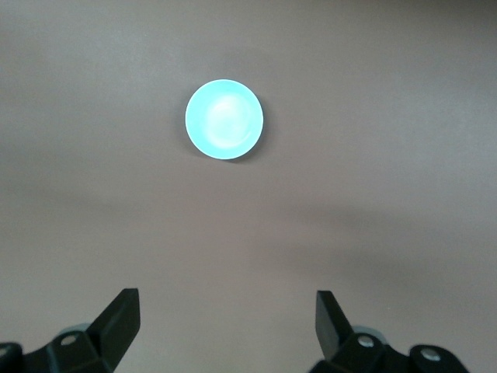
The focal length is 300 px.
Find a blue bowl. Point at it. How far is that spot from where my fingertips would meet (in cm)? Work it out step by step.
Where the fingertips would meet: at (230, 297), depth: about 16.4 cm
Blue bowl: at (223, 118), depth: about 49.6 cm
Ahead = object depth - fingertip depth = 49.6 - 16.4 = 33.2 cm
Right of the fingertips: about -3.4 cm
Down from the fingertips: about -17.4 cm
Straight-line distance = sqrt(ahead^2 + right^2 + down^2) = sqrt(33.2^2 + (-3.4)^2 + (-17.4)^2) = 37.6 cm
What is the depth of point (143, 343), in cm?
58.1
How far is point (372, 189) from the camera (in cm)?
51.4
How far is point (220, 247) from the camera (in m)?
0.54
